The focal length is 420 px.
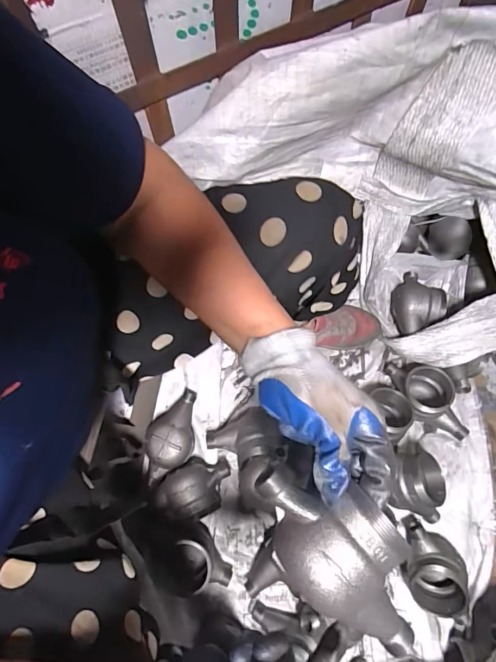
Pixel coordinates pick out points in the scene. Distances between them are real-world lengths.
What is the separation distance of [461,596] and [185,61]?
906mm

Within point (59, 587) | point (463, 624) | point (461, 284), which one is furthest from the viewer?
point (461, 284)

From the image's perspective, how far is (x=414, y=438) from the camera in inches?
30.20

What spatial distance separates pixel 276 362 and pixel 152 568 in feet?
1.651

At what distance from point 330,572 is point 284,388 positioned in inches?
5.01

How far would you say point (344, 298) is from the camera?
0.636 meters

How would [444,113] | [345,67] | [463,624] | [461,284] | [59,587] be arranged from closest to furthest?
1. [59,587]
2. [345,67]
3. [444,113]
4. [463,624]
5. [461,284]

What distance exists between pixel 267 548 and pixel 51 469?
0.433 meters

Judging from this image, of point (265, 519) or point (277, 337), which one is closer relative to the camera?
point (277, 337)

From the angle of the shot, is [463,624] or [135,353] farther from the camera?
[463,624]

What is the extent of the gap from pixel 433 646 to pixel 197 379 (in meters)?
0.553

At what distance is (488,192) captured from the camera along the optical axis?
71.1cm

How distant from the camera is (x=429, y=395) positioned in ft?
2.557

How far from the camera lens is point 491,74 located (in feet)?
1.891

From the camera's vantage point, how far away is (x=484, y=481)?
0.732 m

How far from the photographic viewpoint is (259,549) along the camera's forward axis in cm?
70.4

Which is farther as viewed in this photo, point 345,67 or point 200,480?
point 200,480

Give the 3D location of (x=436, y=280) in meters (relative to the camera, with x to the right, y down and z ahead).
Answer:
(0.368, -0.103, 0.832)

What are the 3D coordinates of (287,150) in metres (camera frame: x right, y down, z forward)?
(0.062, -0.290, 0.655)

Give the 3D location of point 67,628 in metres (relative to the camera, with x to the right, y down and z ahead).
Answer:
(-0.146, 0.236, 0.342)

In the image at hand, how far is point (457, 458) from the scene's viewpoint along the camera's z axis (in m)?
0.746

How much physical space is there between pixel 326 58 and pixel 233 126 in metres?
0.147

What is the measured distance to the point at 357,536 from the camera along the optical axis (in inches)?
11.92
